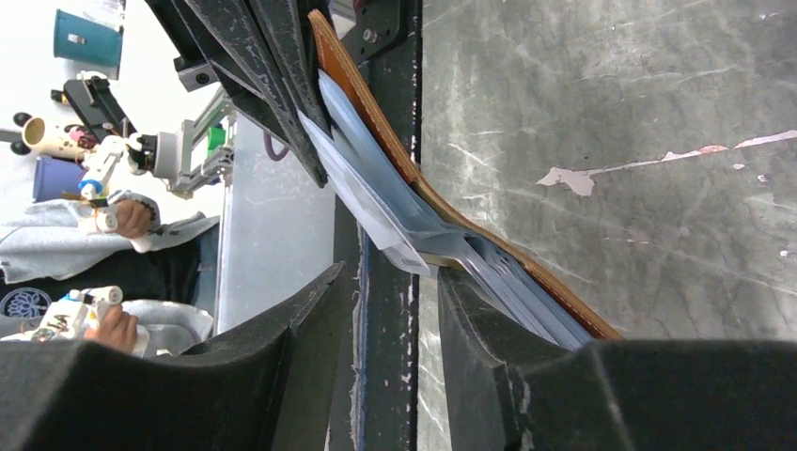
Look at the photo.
(1) How far should you strafe to line up with the holder at x=376, y=122? (Unit: centimetres) Digits only. Count right as positive.
Solution: -0.3
(2) How far should you strafe to line up with the pale credit card at x=371, y=202? (Unit: centimetres) Digits only. Positive means right.
Solution: -0.5
(3) The holder at x=376, y=122: how far in front of the fingers, along the direction the hand points? (Unit: centimetres) Digits only.
Solution: 1.8
(4) How far is the pale credit card at x=371, y=202 from where the picture was taken? (Unit: centimetres) Digits only.
Solution: 12.6
